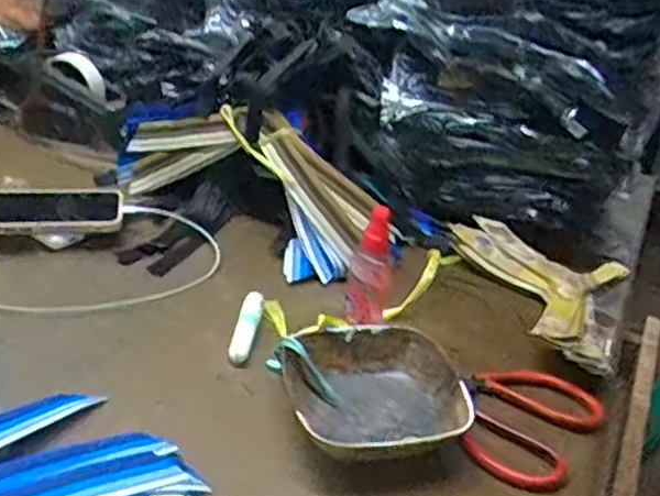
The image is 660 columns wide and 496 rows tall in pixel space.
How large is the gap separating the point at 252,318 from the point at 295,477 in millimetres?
175

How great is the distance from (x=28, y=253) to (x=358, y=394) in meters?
0.379

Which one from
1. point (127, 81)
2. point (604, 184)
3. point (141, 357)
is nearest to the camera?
point (141, 357)

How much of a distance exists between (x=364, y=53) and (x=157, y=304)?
370 mm

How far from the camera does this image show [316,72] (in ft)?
2.635

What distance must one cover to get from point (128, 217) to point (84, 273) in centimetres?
10.5

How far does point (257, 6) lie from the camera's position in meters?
0.888

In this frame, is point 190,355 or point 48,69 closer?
point 190,355

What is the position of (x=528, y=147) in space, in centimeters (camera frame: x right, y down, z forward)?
(20.1, -10.1, 75.3)

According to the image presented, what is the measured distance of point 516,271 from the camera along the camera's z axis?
2.443 feet

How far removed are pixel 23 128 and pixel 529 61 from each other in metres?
0.670

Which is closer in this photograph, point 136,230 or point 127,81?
point 136,230

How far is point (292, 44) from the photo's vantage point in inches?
32.65

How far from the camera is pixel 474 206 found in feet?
2.766

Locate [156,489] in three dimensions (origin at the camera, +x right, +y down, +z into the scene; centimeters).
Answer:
(-11.3, 15.8, 48.1)

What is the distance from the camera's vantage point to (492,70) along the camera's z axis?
720 mm

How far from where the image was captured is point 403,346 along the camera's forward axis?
0.595m

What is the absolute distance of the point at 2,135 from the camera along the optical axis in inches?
39.25

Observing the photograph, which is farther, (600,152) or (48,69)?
(48,69)

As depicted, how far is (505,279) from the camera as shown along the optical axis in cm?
75.0

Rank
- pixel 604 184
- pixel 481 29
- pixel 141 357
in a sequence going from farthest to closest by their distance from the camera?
1. pixel 604 184
2. pixel 481 29
3. pixel 141 357

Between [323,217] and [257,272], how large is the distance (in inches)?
3.39

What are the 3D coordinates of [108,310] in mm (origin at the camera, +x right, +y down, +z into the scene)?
(-199, 56, 664)
